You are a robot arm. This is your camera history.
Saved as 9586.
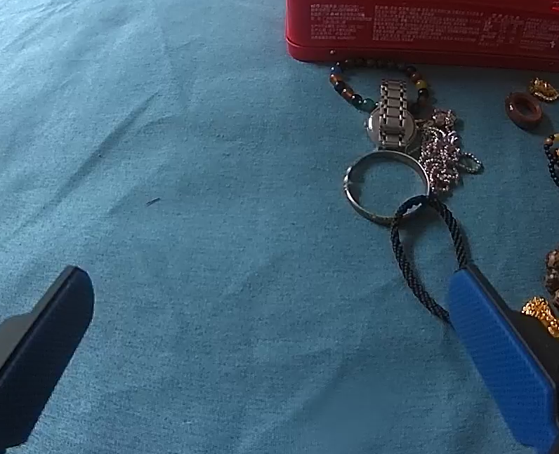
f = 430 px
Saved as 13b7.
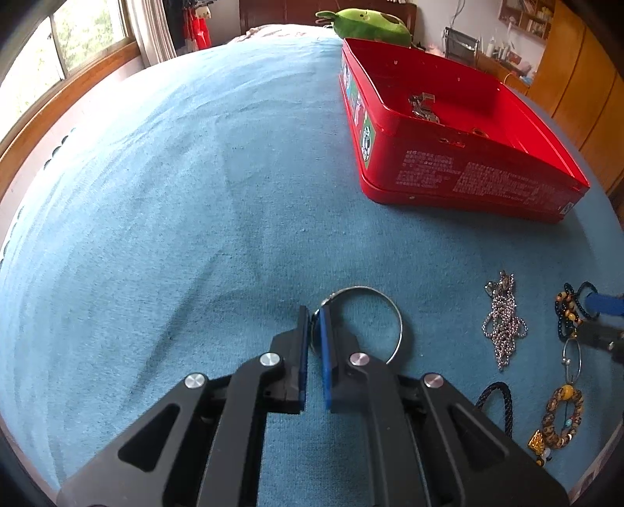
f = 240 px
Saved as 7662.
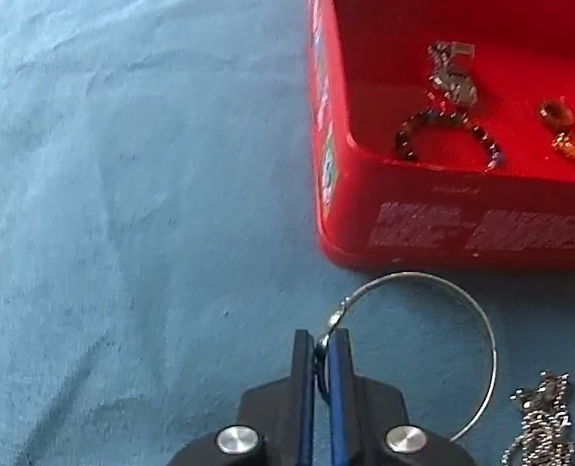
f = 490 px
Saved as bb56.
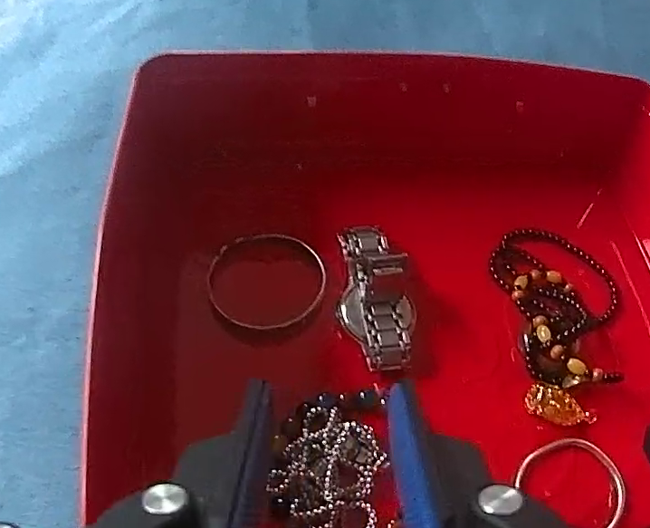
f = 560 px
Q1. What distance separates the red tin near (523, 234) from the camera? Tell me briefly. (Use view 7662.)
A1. I'd estimate 0.198 m.

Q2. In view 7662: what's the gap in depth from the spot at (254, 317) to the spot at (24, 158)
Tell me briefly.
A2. Approximately 0.036 m.

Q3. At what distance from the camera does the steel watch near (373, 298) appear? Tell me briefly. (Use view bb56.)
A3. 0.218 m or so.

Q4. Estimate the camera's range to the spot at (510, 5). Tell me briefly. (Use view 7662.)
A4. The spot at (510, 5) sits about 0.331 m away.

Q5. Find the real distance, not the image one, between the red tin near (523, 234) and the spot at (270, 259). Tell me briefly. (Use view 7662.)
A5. I get 0.113 m.

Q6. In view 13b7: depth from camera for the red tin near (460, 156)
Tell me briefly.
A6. It's 0.112 m away.

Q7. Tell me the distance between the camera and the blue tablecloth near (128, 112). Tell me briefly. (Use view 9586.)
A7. It's 0.277 m away.

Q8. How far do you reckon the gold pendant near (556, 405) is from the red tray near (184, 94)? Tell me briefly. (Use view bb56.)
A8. It comes to 0.201 m.

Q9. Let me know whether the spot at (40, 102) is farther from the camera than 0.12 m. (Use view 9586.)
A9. yes

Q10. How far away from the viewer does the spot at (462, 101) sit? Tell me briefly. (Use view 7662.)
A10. About 0.285 m from the camera.

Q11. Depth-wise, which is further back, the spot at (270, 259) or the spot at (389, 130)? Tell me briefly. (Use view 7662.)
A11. The spot at (389, 130) is further.

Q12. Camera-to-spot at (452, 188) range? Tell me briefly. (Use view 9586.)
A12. 0.235 m, roughly.

